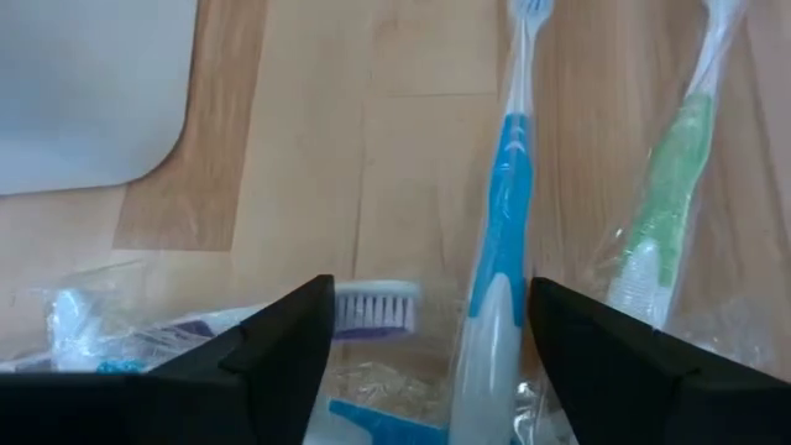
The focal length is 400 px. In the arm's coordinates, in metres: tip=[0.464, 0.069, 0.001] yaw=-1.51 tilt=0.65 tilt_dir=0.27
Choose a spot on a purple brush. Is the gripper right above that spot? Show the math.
Purple brush: pixel (365, 307)
Where the gripper would land: (437, 295)
Offset right in the image ≈ -0.021 m
Offset up in the image ≈ -0.003 m
Image right, in the arm's axes = (cos(yaw), sin(yaw)) = (cos(-1.51), sin(-1.51)) = (0.061, -0.998)
Image up, in the arm's axes = (-sin(yaw), cos(yaw)) = (0.998, 0.061)
Move = offset right × image right + offset up × image up = -0.021 × (0.061, -0.998) + (-0.003) × (0.998, 0.061) = (-0.004, 0.021) m
Target = tip + move = (0.464, 0.069) + (-0.004, 0.021) = (0.460, 0.090) m
Distance to move = √((-0.004)² + 0.021²) = 0.021 m
Lined up (within 0.02 m)? 0.021 ≥ 0.02, so no
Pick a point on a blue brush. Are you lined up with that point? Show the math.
Blue brush: pixel (506, 235)
Where the gripper would land: (437, 295)
Offset right in the image ≈ 0.020 m
Offset up in the image ≈ 0.016 m
Image right, in the arm's axes = (cos(yaw), sin(yaw)) = (cos(-1.51), sin(-1.51)) = (0.061, -0.998)
Image up, in the arm's axes = (-sin(yaw), cos(yaw)) = (0.998, 0.061)
Move = offset right × image right + offset up × image up = 0.020 × (0.061, -0.998) + 0.016 × (0.998, 0.061) = (0.017, -0.019) m
Target = tip + move = (0.464, 0.069) + (0.017, -0.019) = (0.481, 0.050) m
Distance to move = √(0.017² + (-0.019)²) = 0.025 m
Lined up (within 0.02 m)? 0.025 ≥ 0.02, so no
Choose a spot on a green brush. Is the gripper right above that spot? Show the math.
Green brush: pixel (669, 197)
Where the gripper would land: (437, 295)
Offset right in the image ≈ 0.069 m
Offset up in the image ≈ 0.028 m
Image right, in the arm's axes = (cos(yaw), sin(yaw)) = (cos(-1.51), sin(-1.51)) = (0.061, -0.998)
Image up, in the arm's axes = (-sin(yaw), cos(yaw)) = (0.998, 0.061)
Move = offset right × image right + offset up × image up = 0.069 × (0.061, -0.998) + 0.028 × (0.998, 0.061) = (0.032, -0.067) m
Target = tip + move = (0.464, 0.069) + (0.032, -0.067) = (0.496, 0.002) m
Distance to move = √(0.032² + (-0.067)²) = 0.074 m
Lined up (within 0.02 m)? 0.074 ≥ 0.02, so no
